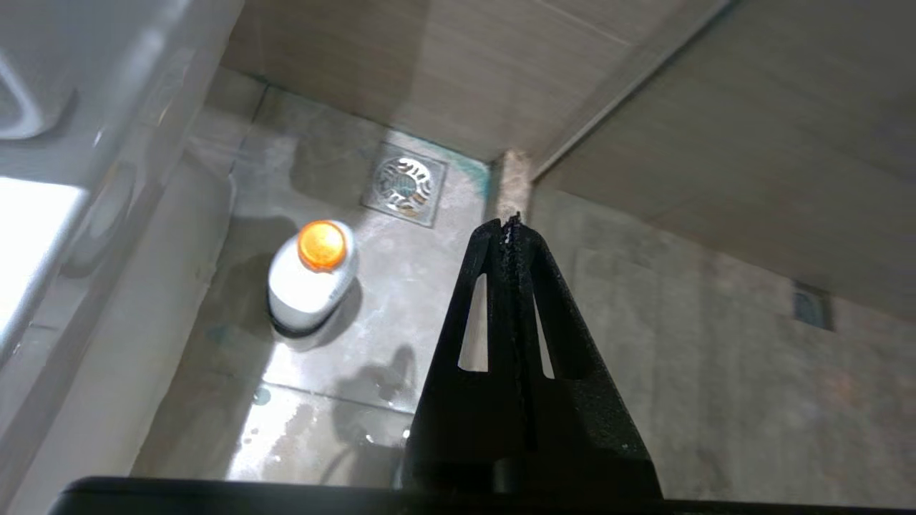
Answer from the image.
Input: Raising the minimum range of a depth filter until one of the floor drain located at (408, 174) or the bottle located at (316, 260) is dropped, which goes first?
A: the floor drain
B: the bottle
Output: B: the bottle
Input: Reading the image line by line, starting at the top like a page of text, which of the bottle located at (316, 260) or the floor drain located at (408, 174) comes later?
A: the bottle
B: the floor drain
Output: A: the bottle
